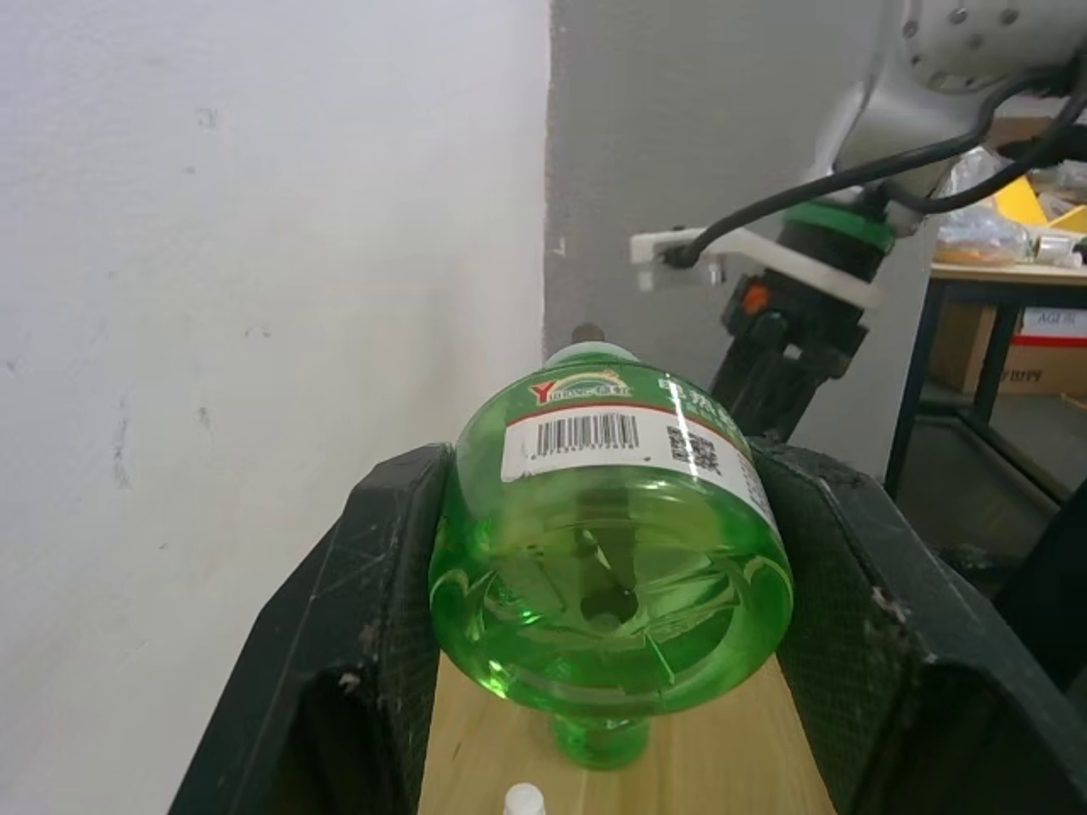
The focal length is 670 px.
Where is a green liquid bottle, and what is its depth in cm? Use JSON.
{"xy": [613, 581], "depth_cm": 7.6}
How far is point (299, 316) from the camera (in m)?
0.220
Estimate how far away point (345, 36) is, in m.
0.237
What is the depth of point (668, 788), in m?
0.266
